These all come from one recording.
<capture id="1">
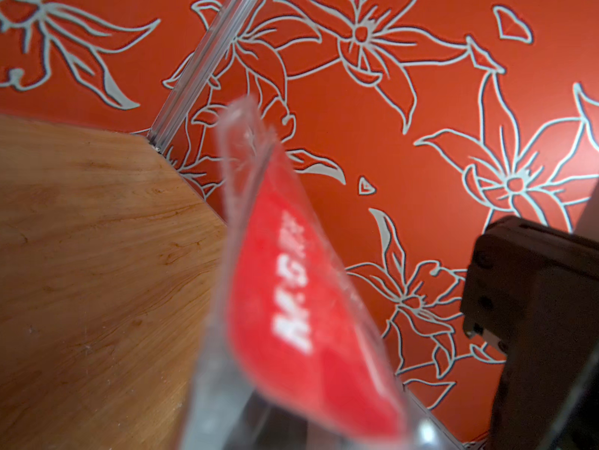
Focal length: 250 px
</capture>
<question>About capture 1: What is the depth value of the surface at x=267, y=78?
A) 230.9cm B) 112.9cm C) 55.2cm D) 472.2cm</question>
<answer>C</answer>
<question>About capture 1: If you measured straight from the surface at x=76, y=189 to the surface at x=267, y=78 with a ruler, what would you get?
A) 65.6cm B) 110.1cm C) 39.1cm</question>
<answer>C</answer>
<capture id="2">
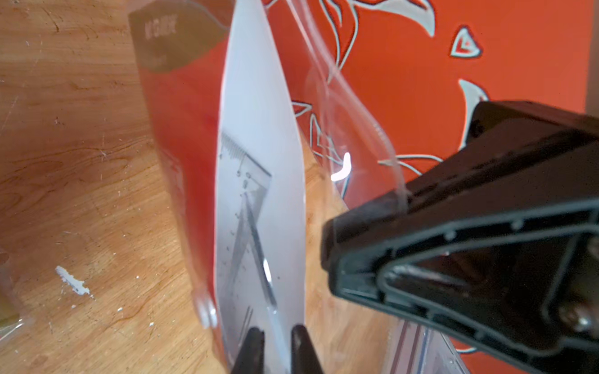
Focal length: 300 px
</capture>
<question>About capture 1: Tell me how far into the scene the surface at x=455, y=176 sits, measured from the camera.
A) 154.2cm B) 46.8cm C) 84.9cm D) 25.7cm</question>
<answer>B</answer>
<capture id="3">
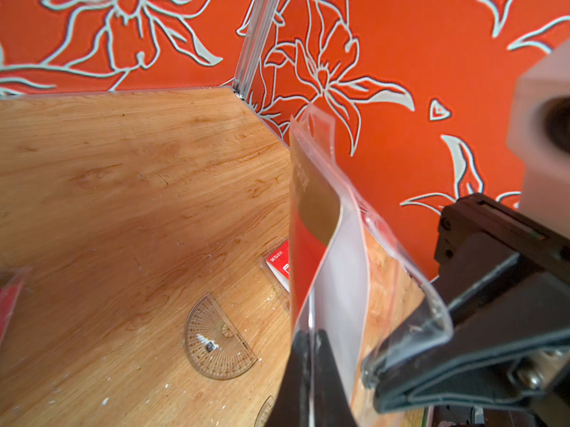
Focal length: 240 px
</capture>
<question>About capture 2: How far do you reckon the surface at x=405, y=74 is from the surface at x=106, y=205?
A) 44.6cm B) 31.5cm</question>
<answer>A</answer>
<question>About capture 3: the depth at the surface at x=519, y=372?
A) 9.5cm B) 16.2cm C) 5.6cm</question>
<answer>A</answer>
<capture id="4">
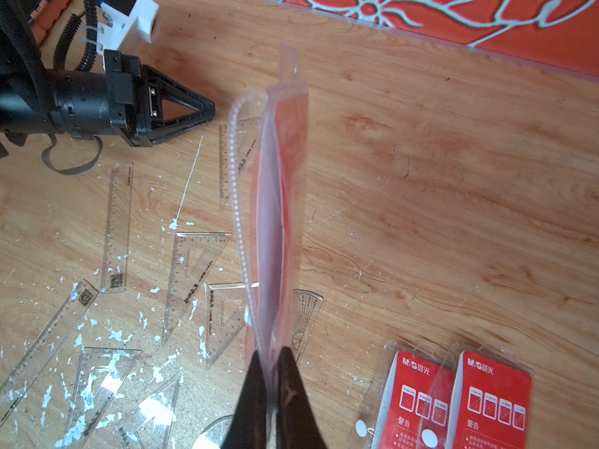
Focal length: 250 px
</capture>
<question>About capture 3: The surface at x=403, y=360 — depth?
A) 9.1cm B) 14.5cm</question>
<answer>A</answer>
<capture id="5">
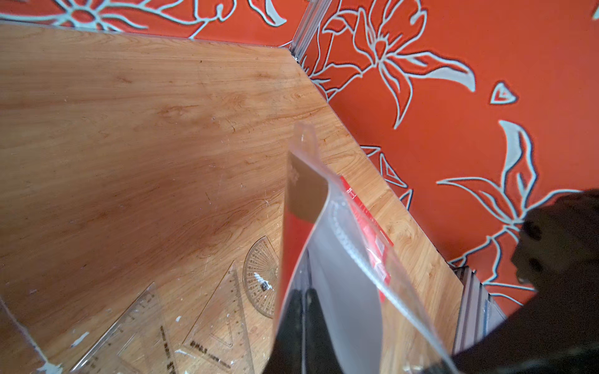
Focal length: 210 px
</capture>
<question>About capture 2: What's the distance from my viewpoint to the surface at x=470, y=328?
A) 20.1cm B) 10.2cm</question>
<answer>B</answer>
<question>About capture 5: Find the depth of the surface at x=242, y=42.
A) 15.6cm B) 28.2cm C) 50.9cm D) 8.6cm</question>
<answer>C</answer>
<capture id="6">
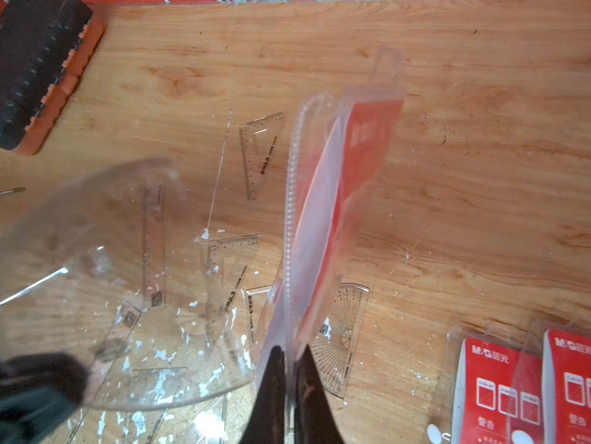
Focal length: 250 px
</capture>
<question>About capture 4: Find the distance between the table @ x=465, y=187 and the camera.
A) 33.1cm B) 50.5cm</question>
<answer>A</answer>
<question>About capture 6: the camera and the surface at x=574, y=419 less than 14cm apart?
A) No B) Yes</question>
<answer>A</answer>
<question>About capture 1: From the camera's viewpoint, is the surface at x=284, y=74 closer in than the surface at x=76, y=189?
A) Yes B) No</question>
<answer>B</answer>
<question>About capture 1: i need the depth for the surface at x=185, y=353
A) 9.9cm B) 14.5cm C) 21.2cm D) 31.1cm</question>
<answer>D</answer>
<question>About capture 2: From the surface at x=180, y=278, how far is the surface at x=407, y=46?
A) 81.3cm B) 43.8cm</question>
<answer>B</answer>
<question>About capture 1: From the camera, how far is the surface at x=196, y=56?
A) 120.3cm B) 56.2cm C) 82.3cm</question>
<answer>B</answer>
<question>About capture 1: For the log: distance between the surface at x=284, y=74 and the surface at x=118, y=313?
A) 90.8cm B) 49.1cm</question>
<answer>B</answer>
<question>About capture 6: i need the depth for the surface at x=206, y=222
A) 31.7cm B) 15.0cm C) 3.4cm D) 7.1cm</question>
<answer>A</answer>
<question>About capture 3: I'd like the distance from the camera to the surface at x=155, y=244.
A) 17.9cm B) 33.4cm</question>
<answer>B</answer>
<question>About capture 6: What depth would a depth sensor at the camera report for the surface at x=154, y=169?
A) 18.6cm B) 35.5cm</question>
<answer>B</answer>
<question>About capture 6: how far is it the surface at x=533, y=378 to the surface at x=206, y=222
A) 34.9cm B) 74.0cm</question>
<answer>A</answer>
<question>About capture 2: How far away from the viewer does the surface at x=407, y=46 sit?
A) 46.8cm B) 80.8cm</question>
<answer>A</answer>
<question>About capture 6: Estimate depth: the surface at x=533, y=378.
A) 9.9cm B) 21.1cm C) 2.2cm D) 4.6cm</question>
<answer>B</answer>
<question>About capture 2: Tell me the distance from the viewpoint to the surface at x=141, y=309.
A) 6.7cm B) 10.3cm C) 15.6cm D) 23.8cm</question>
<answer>D</answer>
